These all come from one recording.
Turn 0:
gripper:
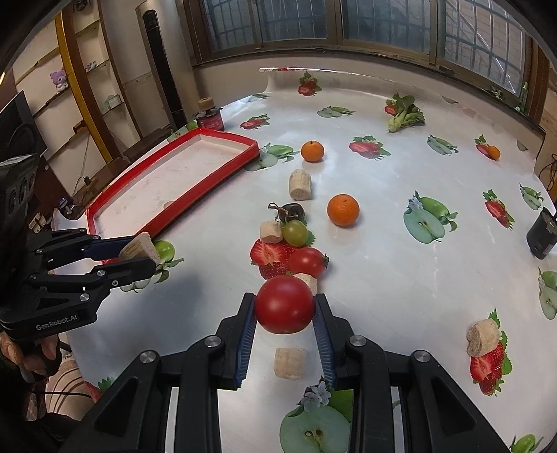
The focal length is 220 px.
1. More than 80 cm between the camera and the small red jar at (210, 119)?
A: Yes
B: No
B
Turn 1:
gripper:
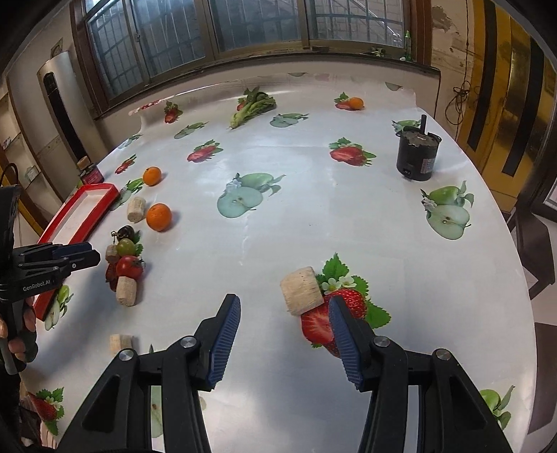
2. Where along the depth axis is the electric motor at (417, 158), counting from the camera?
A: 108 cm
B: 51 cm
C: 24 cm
C
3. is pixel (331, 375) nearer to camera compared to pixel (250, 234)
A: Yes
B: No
A
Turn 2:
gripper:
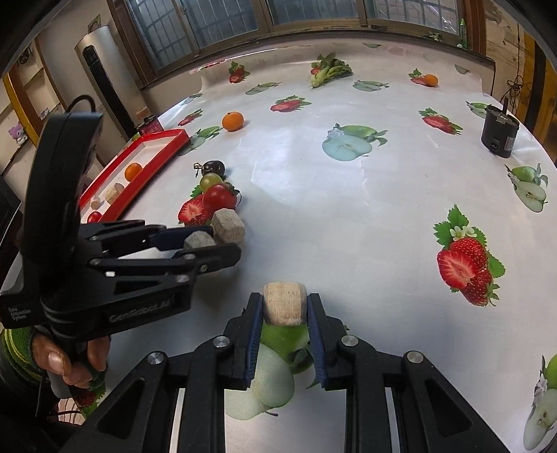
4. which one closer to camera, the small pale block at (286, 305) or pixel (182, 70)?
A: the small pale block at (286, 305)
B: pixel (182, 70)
A
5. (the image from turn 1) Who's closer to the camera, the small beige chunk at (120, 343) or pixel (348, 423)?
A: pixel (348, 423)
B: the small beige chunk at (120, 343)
A
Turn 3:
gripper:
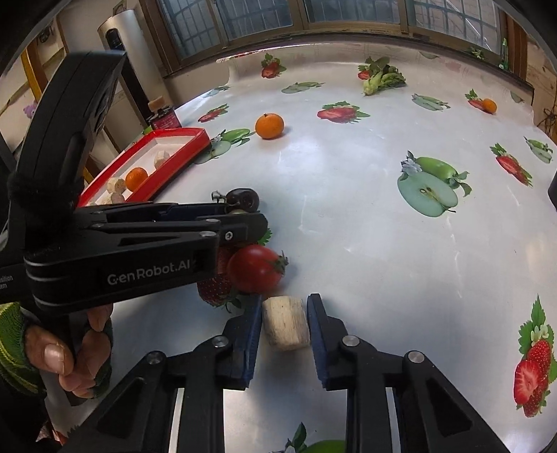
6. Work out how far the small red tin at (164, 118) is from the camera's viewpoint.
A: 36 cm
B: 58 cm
A
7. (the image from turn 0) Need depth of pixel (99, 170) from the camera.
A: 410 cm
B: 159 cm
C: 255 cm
B
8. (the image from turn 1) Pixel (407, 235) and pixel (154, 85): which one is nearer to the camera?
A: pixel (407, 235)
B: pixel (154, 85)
A
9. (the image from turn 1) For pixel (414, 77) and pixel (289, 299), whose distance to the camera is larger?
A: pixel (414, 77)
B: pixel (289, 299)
A
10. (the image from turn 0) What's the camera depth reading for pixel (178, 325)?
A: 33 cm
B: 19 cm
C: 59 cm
B
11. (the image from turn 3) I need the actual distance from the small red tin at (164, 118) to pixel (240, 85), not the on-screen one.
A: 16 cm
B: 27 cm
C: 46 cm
B
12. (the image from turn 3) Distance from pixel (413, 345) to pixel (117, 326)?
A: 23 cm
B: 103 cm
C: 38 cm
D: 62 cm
A
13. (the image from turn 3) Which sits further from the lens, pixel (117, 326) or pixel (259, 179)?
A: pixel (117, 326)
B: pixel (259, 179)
B
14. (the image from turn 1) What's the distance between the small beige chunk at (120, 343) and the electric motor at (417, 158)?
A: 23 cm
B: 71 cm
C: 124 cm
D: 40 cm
D
